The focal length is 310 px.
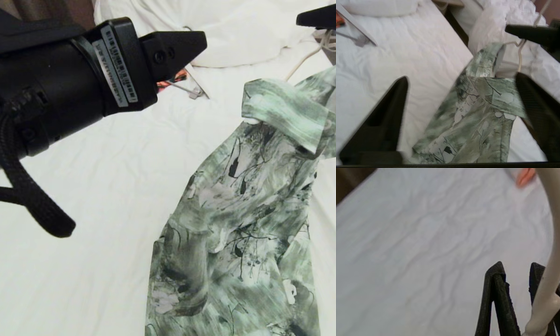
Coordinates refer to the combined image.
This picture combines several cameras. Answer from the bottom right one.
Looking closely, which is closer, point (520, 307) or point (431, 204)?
point (520, 307)

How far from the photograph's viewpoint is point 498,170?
73.5 centimetres

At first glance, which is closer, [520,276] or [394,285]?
[520,276]

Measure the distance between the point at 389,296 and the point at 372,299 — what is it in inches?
1.55

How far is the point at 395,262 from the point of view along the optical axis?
674 mm

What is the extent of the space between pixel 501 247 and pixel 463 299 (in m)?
0.129

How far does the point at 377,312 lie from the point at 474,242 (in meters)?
0.231

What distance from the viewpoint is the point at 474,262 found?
59.3 cm

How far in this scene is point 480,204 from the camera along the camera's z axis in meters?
0.688

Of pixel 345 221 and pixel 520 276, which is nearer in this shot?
pixel 520 276

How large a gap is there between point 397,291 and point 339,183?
1.222m

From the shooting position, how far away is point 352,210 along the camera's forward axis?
0.857 m

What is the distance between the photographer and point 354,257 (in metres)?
0.743

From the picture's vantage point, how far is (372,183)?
90.8 centimetres

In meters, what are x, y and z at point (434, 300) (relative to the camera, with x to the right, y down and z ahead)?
(-0.025, 0.090, 0.568)

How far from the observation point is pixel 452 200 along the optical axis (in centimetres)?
73.1

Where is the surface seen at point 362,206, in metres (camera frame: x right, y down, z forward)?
(-0.216, -0.116, 0.852)
